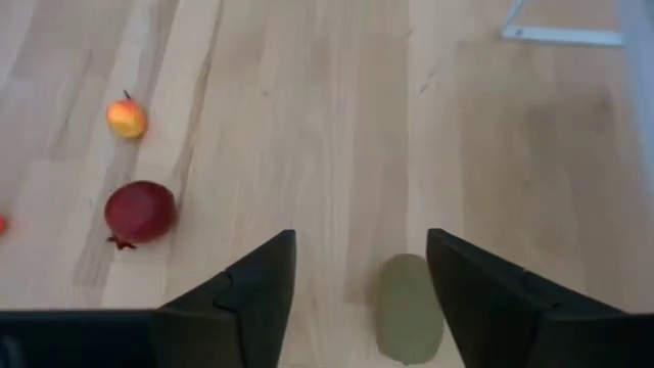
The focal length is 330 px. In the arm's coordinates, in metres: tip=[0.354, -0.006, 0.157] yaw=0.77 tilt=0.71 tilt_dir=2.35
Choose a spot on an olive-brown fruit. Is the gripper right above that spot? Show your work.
Olive-brown fruit: pixel (408, 307)
Spot straight below the gripper: (342, 278)
Offset right in the picture ≈ 0.041 m
Offset up in the picture ≈ -0.022 m
Picture right, in the arm's axes = (cos(yaw), sin(yaw)) = (cos(0.77), sin(0.77)) = (0.718, 0.696)
Picture up, in the arm's axes = (-sin(yaw), cos(yaw)) = (-0.696, 0.718)
Move = offset right · picture right + offset up · picture up = 0.041 · (0.718, 0.696) + (-0.022) · (-0.696, 0.718) = (0.045, 0.013) m
New position = tip + move = (0.354, -0.006) + (0.045, 0.013) = (0.399, 0.007) m
Distance to move = √(0.045² + 0.013²) = 0.047 m
Lined up (within 0.02 m)? 0.047 ≥ 0.02, so no
